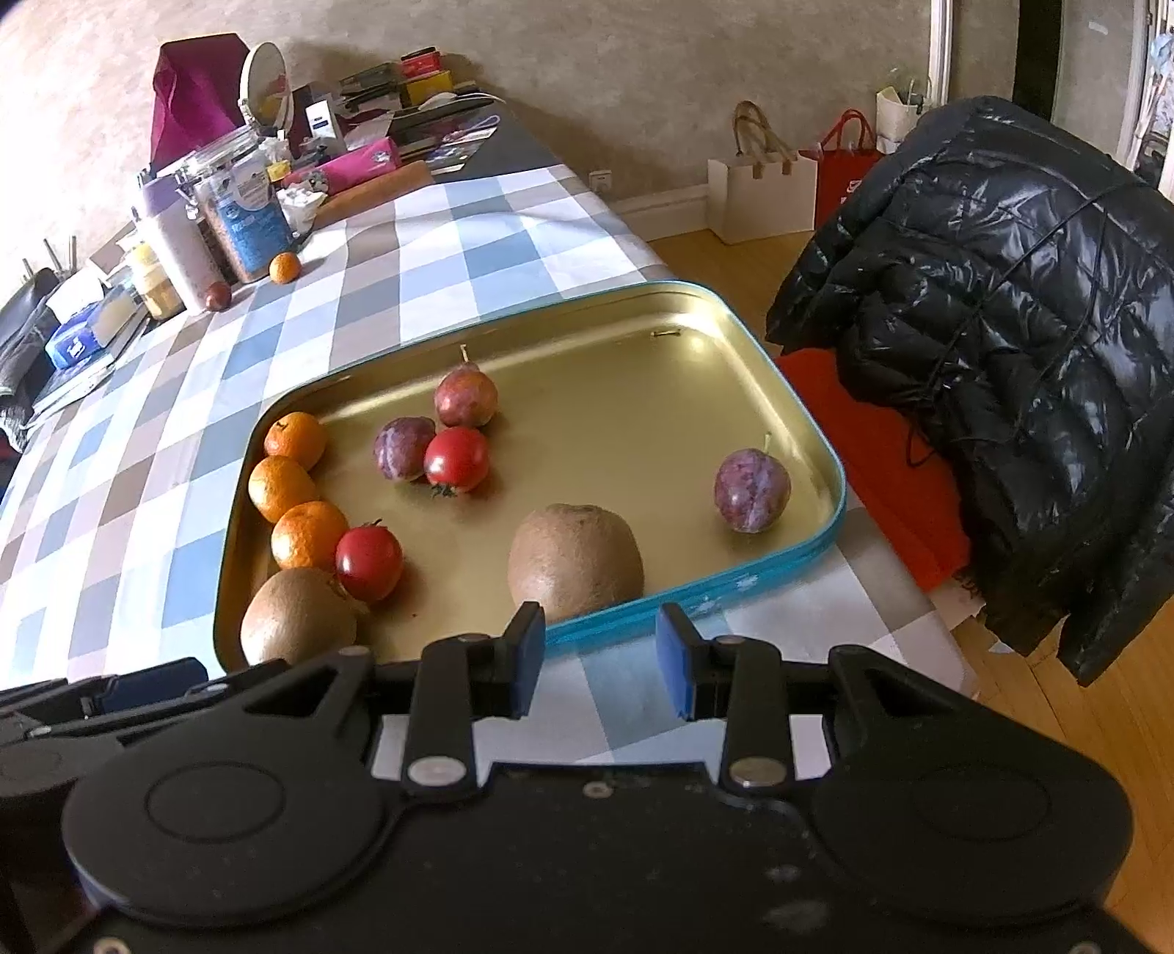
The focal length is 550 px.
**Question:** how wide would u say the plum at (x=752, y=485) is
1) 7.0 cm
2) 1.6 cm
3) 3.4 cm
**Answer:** 3

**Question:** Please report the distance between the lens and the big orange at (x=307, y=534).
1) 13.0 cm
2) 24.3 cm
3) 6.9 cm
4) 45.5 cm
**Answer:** 2

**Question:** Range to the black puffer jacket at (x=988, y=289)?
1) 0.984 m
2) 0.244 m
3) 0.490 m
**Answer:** 3

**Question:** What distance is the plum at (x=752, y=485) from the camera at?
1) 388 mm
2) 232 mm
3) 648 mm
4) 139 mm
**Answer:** 2

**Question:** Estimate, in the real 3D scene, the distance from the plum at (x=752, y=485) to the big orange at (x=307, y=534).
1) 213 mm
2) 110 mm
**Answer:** 1

